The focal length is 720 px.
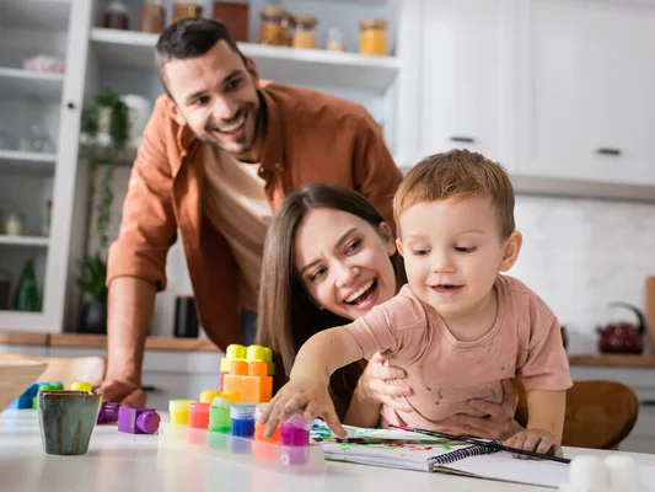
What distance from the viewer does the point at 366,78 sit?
3339 millimetres

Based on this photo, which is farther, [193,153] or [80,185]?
[80,185]

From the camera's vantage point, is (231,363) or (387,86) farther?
(387,86)

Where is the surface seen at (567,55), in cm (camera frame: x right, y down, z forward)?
(109, -87, 330)

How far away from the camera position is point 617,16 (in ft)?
11.0

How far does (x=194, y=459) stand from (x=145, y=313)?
1.16 m

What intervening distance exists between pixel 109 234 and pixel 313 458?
277 cm

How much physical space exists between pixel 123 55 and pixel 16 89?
474 mm

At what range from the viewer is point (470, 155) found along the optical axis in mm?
1025

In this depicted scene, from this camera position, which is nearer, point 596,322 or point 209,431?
point 209,431

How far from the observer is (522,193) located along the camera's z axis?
3.49 m

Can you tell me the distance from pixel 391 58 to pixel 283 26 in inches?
20.2

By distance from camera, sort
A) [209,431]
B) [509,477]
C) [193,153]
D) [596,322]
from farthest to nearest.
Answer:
[596,322], [193,153], [209,431], [509,477]

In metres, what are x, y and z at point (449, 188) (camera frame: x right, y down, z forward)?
(0.16, -0.08, 0.96)

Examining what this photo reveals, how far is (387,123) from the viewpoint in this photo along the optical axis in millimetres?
3331

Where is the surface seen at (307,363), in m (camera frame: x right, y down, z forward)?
(-0.02, 0.14, 0.85)

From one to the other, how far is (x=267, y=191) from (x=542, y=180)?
1794 millimetres

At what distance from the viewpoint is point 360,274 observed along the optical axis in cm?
136

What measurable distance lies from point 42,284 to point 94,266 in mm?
212

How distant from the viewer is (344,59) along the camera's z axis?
3152 millimetres

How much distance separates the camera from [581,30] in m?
3.32

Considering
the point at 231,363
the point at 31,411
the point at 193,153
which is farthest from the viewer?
the point at 193,153

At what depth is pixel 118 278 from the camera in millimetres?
1878
